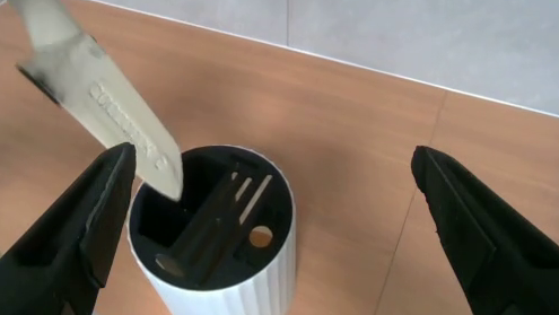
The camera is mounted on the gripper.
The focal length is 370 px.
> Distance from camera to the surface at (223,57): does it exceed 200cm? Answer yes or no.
no
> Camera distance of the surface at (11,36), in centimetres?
approx. 90.2cm
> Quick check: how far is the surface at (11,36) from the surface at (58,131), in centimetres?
approx. 43.6cm
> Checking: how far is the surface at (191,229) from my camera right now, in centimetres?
approx. 29.9cm
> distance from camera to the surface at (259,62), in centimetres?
approx. 80.1cm
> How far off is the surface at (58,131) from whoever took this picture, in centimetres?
approx. 68.0cm
